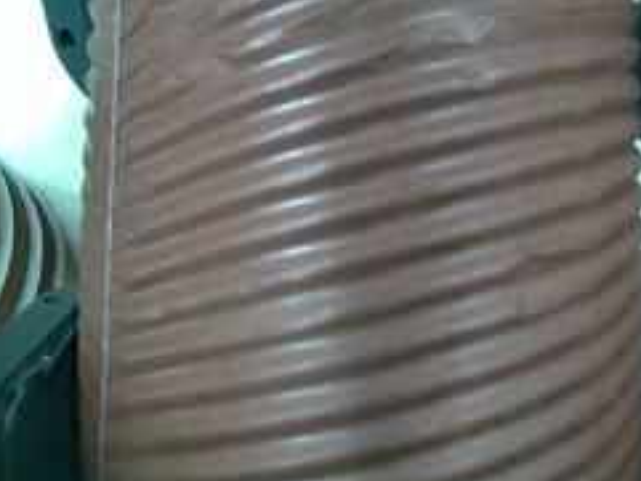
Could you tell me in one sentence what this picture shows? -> It is a very close view of a brown, ridged surface that looks like a ripple-wall paper cup, with dark gripper parts at the edges.
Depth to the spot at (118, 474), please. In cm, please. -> That's 6.2 centimeters.
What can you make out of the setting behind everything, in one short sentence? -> Only a bright, pale background shows at the left edge.
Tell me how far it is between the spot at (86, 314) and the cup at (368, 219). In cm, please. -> Roughly 3.7 centimeters.
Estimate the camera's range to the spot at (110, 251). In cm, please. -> The depth is 6.3 centimeters.
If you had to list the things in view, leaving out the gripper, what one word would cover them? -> Cups
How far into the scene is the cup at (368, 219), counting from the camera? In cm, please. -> About 5.2 centimeters.
